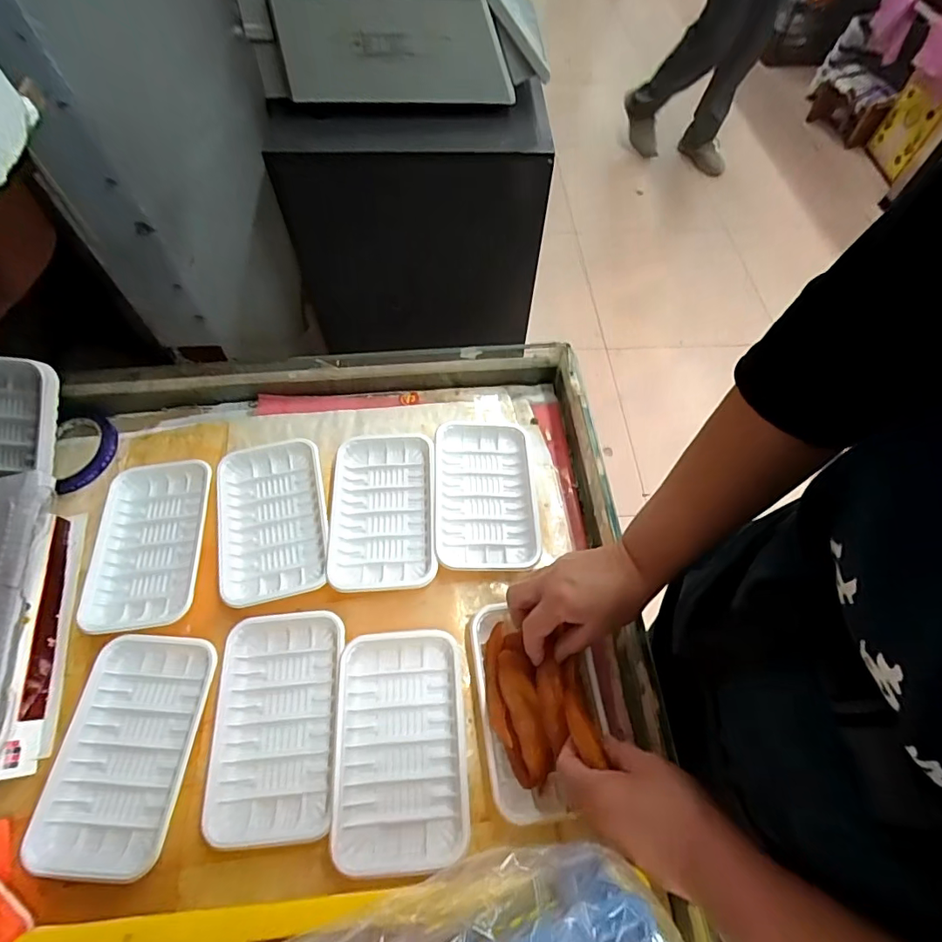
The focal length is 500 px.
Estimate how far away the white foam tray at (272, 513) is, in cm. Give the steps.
Endpoints: (270, 444), (273, 601)
True span: about 16.2 cm
Apparent span = sqrt((273 - 270)^2 + (601 - 444)^2) = 157 px
Depth = focal length * true span / apparent span = 500 * 16.2 / 157 = 51.6 cm
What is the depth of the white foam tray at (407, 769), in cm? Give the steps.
Endpoints: (399, 632), (399, 876)
True span: about 20.7 cm
Apparent span = 876 - 632 = 244 px
Depth = focal length * true span / apparent span = 500 * 20.7 / 244 = 42.4 cm
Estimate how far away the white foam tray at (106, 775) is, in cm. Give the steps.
Endpoints: (154, 636), (81, 881)
True span: about 21.6 cm
Apparent span = sqrt((154 - 81)^2 + (881 - 636)^2) = 256 px
Depth = focal length * true span / apparent span = 500 * 21.6 / 256 = 42.2 cm
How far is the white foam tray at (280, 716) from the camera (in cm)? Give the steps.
Endpoints: (285, 614), (265, 847)
True span: about 20.2 cm
Apparent span = sqrt((285 - 265)^2 + (847 - 614)^2) = 234 px
Depth = focal length * true span / apparent span = 500 * 20.2 / 234 = 43.2 cm
